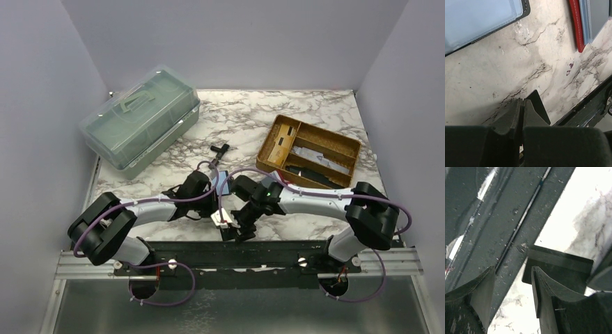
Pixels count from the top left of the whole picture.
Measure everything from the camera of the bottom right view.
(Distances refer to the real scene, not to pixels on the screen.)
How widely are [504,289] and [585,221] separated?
5.65 inches

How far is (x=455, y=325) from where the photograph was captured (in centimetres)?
5.9

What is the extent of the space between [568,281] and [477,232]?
0.14 m

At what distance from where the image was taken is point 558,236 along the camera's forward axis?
188 millimetres

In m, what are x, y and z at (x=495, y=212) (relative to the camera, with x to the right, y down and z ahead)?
(-0.046, -0.053, 0.192)

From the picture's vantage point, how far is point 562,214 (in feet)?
0.61

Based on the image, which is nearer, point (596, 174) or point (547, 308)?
point (547, 308)

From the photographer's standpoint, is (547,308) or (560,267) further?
(560,267)

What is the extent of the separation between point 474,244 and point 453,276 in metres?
0.06

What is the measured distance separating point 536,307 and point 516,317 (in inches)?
3.28

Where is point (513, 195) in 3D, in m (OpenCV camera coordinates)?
(-0.020, -0.075, 0.190)

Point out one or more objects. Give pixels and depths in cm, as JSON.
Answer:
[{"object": "dark rail", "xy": [523, 217], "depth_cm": 19.4}]

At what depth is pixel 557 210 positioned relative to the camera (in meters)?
0.19

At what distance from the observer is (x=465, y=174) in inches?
7.44

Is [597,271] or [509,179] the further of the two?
[509,179]

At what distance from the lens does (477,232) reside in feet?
0.64

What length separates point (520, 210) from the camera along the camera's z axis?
191 mm

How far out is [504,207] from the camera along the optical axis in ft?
0.63
